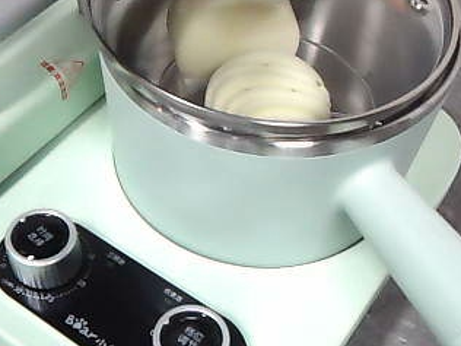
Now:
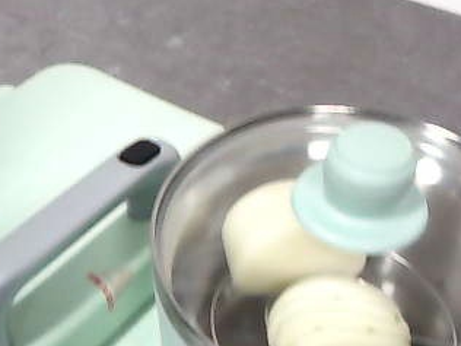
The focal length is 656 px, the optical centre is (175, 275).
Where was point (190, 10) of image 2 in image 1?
out of view
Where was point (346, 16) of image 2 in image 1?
out of view
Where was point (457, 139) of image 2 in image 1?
out of view
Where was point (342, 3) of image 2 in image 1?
out of view
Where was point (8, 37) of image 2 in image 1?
out of view
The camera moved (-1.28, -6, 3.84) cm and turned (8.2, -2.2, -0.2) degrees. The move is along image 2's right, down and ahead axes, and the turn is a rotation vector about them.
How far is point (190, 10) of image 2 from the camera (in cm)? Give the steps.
In image 1: out of view, so can't triangulate
Estimated depth ~ 66.0 cm
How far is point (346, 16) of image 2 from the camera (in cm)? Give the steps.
In image 1: out of view, so can't triangulate
Estimated depth ~ 64.6 cm
